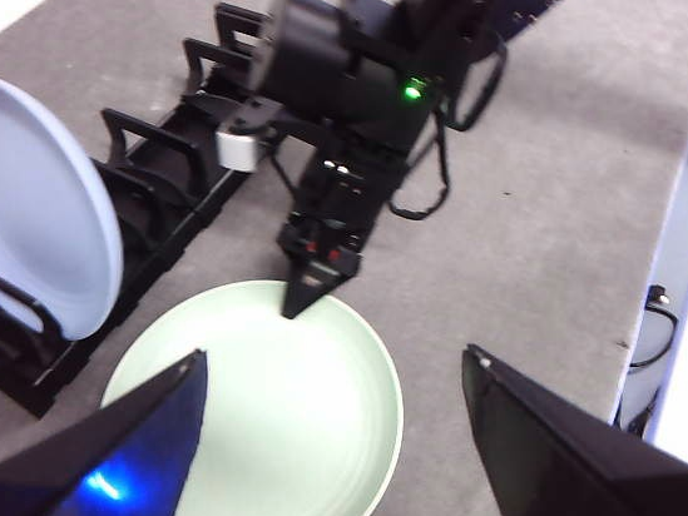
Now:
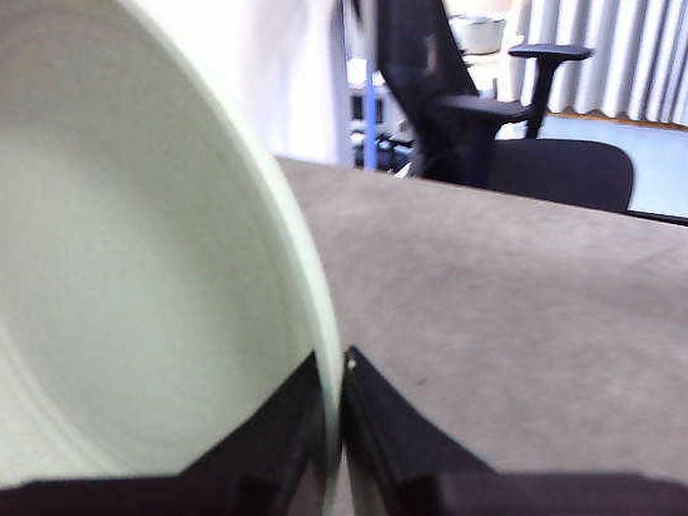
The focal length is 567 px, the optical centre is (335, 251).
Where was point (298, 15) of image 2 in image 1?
out of view
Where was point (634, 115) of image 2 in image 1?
out of view
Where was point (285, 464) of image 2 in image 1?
on the gripper
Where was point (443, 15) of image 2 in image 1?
out of view
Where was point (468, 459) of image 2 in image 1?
on the gripper
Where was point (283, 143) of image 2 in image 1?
out of view
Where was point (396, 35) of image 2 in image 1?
out of view
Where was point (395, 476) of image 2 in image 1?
on the gripper
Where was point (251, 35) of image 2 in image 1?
out of view
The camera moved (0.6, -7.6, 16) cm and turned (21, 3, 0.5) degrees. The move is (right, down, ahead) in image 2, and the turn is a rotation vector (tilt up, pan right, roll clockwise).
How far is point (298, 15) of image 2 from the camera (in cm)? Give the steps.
Same point in image 1: out of view, so can't triangulate
Depth by eye: about 120.3 cm
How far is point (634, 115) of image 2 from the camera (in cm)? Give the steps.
Same point in image 1: out of view, so can't triangulate
Depth by eye: about 288.8 cm
